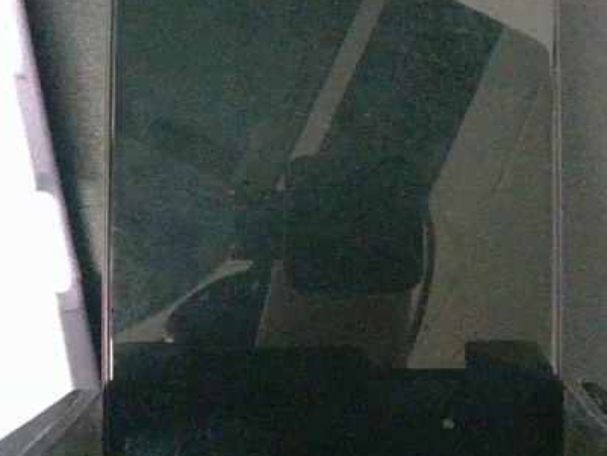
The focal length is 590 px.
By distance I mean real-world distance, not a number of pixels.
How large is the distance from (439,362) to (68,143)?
85 mm

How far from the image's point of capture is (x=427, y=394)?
0.300 feet

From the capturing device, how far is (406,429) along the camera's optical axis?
0.300ft

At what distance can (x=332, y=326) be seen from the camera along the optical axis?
93 mm

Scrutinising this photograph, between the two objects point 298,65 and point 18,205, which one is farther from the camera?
point 18,205

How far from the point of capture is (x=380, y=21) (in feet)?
0.307

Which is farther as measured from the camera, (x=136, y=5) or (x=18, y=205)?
(x=18, y=205)

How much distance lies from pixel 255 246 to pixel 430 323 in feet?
0.098

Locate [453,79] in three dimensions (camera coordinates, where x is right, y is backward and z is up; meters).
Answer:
(0.024, -0.093, 0.023)

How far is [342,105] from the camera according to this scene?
0.307ft

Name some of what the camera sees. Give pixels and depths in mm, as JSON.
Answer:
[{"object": "black phone", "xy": [335, 120], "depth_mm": 94}]

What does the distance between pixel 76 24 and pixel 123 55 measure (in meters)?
0.034

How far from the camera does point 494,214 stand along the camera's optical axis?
0.092m

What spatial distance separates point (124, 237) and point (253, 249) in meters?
0.021

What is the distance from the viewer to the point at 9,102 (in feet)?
0.378

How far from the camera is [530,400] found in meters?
0.091

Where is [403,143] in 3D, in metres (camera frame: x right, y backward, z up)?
(0.016, -0.093, 0.013)
